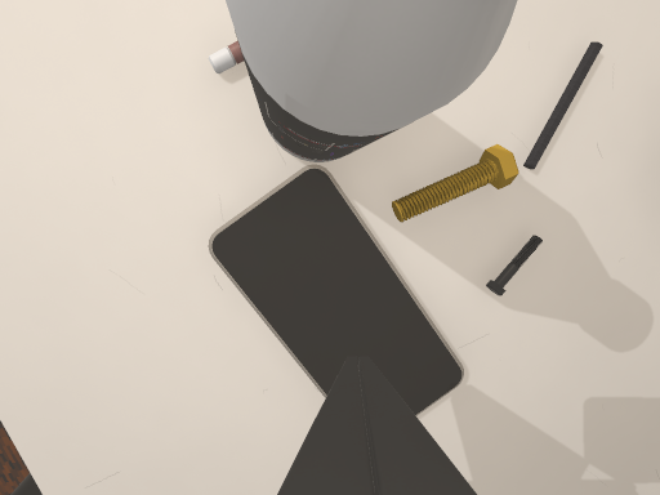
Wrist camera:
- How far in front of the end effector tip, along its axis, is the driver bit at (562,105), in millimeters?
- 113 millimeters.
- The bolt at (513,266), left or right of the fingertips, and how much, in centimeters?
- Right by 9.0 centimeters.
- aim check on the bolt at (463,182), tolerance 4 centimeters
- No.
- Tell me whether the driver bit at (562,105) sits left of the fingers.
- No.
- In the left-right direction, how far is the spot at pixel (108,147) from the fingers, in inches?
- Left by 4.4 inches.
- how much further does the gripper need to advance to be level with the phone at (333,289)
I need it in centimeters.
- 6.7 centimeters.
